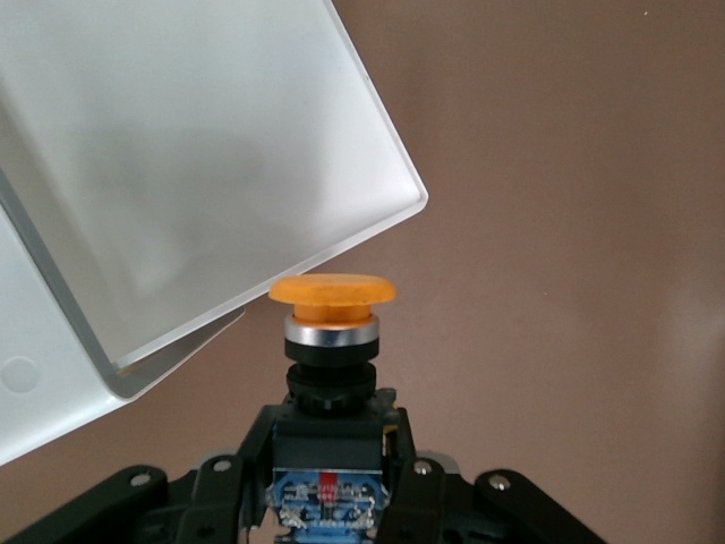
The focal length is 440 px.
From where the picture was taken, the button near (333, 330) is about 129 millimeters away.
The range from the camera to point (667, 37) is 480 millimeters.
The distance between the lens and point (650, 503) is 511 millimeters.
